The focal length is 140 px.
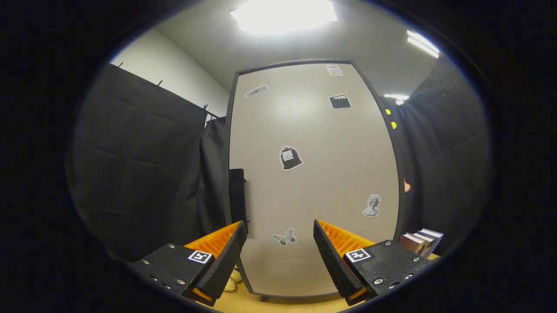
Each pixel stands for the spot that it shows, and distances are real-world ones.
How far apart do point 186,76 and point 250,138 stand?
2.30 metres

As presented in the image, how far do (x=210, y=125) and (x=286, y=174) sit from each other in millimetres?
1243

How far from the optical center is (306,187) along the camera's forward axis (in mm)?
262

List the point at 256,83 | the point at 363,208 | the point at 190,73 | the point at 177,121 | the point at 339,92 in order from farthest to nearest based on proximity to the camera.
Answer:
the point at 190,73
the point at 177,121
the point at 256,83
the point at 339,92
the point at 363,208

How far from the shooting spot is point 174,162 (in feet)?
3.22

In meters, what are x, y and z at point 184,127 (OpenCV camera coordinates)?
(-0.984, -0.384, 1.164)

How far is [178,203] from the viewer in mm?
890

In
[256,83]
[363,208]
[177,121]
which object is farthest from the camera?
[177,121]

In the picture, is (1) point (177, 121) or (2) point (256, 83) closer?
(2) point (256, 83)

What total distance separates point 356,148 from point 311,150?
3.81 inches

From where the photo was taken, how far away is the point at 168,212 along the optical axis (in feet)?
2.46

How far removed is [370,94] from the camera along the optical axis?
10.44 inches

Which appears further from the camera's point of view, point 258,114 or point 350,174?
point 258,114

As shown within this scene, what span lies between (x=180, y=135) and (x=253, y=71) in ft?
3.76

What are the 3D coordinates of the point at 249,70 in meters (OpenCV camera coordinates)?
(-0.101, -0.348, 0.375)

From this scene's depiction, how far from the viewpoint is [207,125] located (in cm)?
122.2

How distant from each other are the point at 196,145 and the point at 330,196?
129.2 centimetres

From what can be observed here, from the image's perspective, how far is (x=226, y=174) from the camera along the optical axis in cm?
29.0

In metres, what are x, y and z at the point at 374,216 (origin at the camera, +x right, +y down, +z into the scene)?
(0.197, 0.133, 0.213)

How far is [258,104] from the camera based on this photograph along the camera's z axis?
1.087ft

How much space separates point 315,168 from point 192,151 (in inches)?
48.33

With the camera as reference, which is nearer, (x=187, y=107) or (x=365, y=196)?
(x=365, y=196)

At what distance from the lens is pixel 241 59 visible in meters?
1.66
